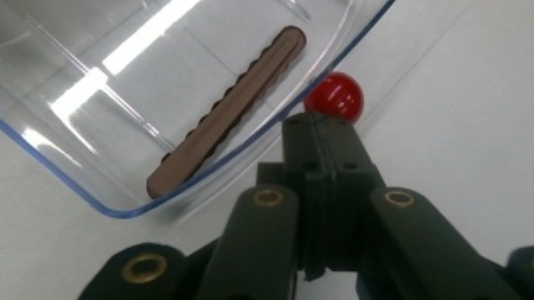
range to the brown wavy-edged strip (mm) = 130
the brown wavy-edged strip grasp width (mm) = 10
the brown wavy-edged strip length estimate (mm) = 83
